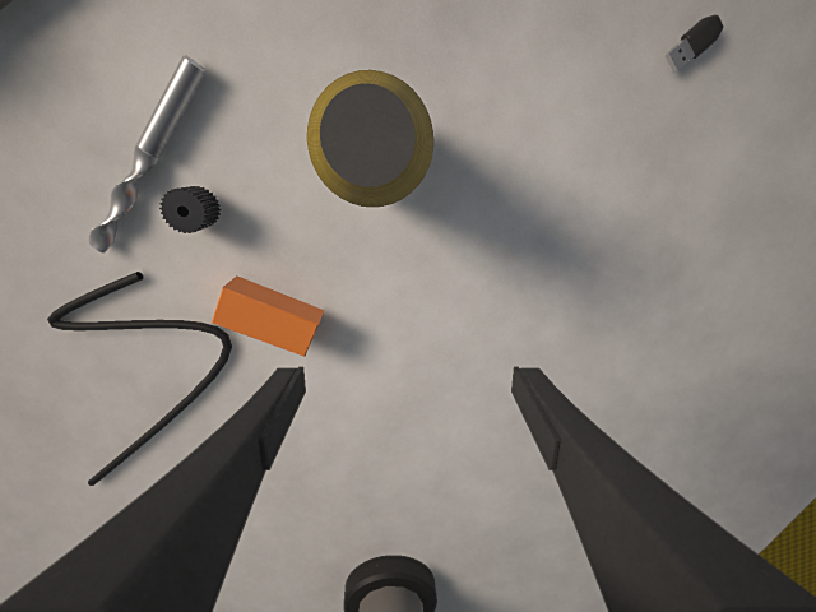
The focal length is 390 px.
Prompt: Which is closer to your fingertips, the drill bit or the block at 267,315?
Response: Go with the block.

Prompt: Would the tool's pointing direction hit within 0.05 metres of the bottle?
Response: no

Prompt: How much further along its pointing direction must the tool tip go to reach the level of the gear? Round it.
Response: I'd say 0.13 metres.

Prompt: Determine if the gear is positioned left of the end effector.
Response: yes

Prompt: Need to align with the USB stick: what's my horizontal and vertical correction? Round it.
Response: The offset is 0.17 metres right and 0.13 metres up.

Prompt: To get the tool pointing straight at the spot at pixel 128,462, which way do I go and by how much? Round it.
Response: 0.23 metres left and 0.16 metres down.

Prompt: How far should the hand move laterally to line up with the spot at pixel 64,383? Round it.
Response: 0.25 metres left, roughly.

